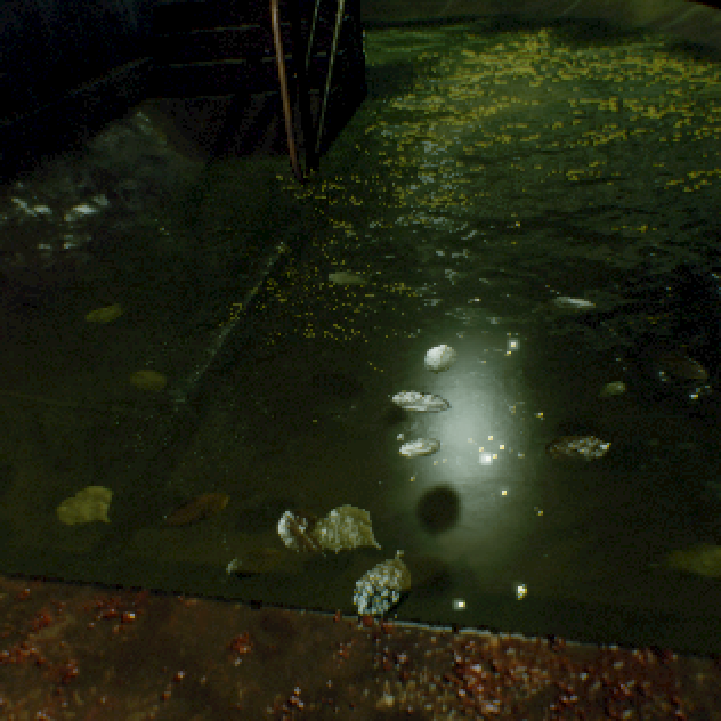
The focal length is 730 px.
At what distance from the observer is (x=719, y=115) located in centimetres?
428

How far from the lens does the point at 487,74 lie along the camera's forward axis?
6.63 m

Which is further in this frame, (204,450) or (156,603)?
(204,450)

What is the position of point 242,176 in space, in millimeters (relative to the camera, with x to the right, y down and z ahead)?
(-673, -1035, 4047)

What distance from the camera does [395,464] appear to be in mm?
2164

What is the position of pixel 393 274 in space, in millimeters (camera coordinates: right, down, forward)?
(136, -382, 3246)

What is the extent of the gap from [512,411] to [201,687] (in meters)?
1.71

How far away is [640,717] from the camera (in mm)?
701

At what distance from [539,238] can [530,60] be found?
4234mm

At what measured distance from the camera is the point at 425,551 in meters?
1.87

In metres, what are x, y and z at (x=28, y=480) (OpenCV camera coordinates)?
(-0.93, 0.33, 2.01)

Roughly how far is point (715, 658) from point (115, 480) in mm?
1627

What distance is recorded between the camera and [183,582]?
72.5 inches

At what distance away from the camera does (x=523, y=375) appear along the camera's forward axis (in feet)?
8.20

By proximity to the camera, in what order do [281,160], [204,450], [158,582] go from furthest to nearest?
1. [281,160]
2. [204,450]
3. [158,582]

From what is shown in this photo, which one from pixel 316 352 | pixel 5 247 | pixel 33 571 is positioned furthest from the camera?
pixel 5 247

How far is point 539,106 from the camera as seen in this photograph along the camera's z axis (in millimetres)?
5490

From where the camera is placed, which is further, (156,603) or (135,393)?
(135,393)

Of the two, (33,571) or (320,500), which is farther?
(320,500)

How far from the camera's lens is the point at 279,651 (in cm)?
79

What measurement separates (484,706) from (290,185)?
357cm

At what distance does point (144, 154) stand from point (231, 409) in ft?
7.32

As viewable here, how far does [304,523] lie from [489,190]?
9.41 feet
